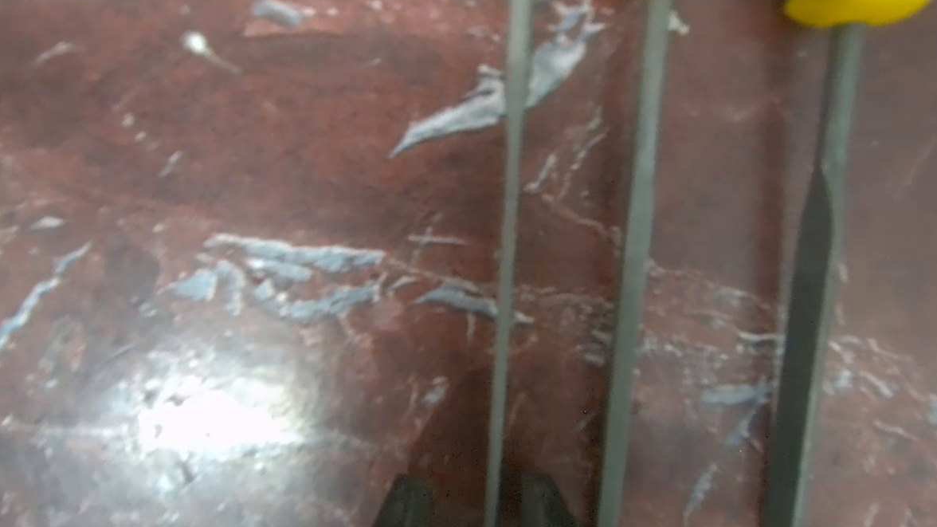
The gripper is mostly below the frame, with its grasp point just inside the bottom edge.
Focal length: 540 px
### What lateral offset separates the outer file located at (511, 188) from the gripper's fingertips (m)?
0.006 meters to the right

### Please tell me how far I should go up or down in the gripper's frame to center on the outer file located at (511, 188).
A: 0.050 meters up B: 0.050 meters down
A

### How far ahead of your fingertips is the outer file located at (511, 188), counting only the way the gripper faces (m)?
0.016 meters

